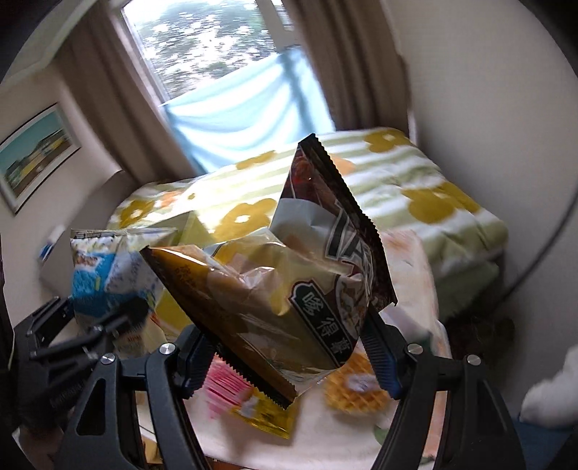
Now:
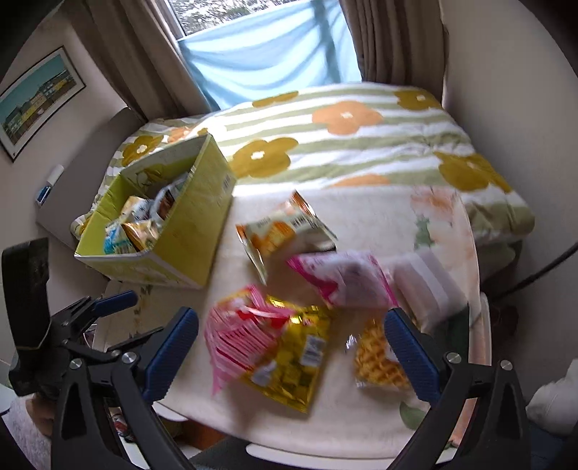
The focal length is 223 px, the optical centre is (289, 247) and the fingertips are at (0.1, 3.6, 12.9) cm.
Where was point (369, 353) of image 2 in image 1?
[335, 385]
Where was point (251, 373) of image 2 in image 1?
[239, 407]
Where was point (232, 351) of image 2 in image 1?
[221, 389]
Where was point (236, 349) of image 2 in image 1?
[225, 388]
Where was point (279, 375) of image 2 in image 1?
[261, 408]
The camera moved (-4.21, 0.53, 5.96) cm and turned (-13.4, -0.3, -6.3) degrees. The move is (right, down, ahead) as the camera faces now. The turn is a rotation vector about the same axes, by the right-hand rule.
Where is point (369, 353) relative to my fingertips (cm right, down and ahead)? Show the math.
Match in image 1: (335, 385)
Lens distortion: too large to triangulate
Estimated depth ~ 20.4 cm
Right of the camera ~ 8.4 cm
Down from the camera ~ 11.1 cm
From the fingertips = (right, down, depth) - fingertips = (8.4, 11.1, 20.4) - (0.1, 3.6, 12.9) = (8.3, 7.5, 7.5) cm
Between the fingers? no
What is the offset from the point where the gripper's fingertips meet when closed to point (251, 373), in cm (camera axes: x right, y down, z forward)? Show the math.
Match in image 1: (239, 407)
Lens distortion: too large to triangulate
Estimated depth ~ 20.5 cm
Right of the camera ~ -4.0 cm
Down from the camera ~ 13.2 cm
From the fingertips = (right, down, depth) - fingertips = (-4.0, 13.2, 20.5) - (0.1, 3.6, 12.9) = (-4.1, 9.6, 7.6) cm
Between the fingers? no
